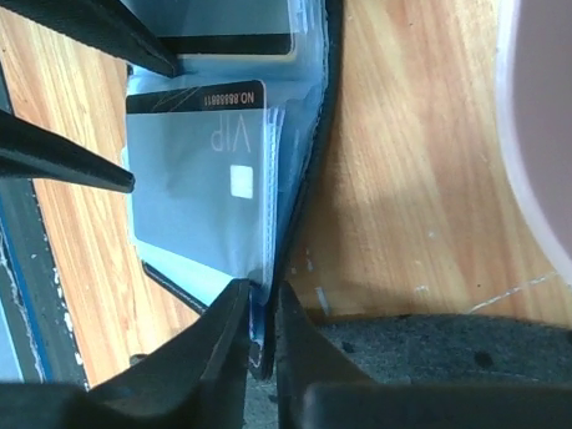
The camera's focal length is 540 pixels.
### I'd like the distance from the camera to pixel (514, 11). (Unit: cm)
6.3 centimetres

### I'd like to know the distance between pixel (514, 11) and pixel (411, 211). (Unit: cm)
7.2 centimetres

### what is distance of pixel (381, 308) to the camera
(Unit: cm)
14.5 centimetres

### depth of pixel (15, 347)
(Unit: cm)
40.0 centimetres

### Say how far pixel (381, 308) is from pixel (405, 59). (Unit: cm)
6.5 centimetres

